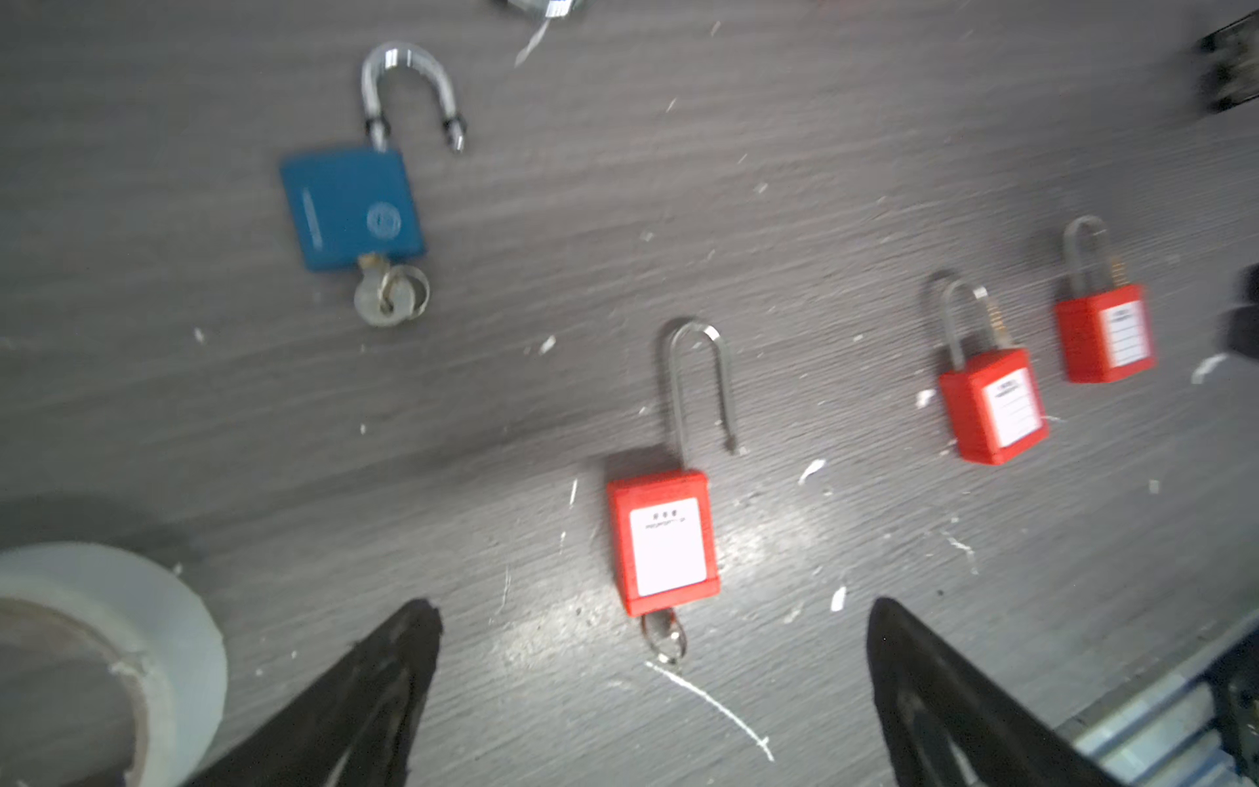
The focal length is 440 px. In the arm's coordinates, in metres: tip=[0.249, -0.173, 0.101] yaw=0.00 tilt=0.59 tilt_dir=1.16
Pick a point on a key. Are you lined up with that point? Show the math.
Key: at (664, 637)
Going straight down, the gripper lands at: (584, 524)
Error right in the picture ≈ 0.035 m
Error up in the picture ≈ -0.048 m
Picture right, in the arm's axes = (cos(yaw), sin(yaw)) = (cos(0.00), sin(0.00)) = (1.000, 0.000)
Picture up, in the arm's axes = (-sin(yaw), cos(yaw)) = (0.000, 1.000)
Move = error right × picture right + error up × picture up = 0.035 × (1.000, 0.000) + (-0.048) × (0.000, 1.000) = (0.035, -0.048) m
New position = tip + move = (0.249, -0.173) + (0.035, -0.048) = (0.284, -0.221) m
Distance to move = √(0.035² + (-0.048)²) = 0.059 m
Lined up (within 0.02 m)? 0.059 ≥ 0.02, so no
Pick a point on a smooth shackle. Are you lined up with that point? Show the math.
Smooth shackle: at (676, 389)
Going straight down, the gripper lands at: (584, 524)
Error right in the picture ≈ 0.039 m
Error up in the picture ≈ 0.052 m
Picture right, in the arm's axes = (cos(yaw), sin(yaw)) = (cos(0.00), sin(0.00)) = (1.000, 0.000)
Picture up, in the arm's axes = (-sin(yaw), cos(yaw)) = (0.000, 1.000)
Move = error right × picture right + error up × picture up = 0.039 × (1.000, 0.000) + 0.052 × (0.000, 1.000) = (0.039, 0.052) m
New position = tip + move = (0.249, -0.173) + (0.039, 0.052) = (0.288, -0.121) m
Distance to move = √(0.039² + 0.052²) = 0.065 m
Lined up (within 0.02 m)? 0.065 ≥ 0.02, so no
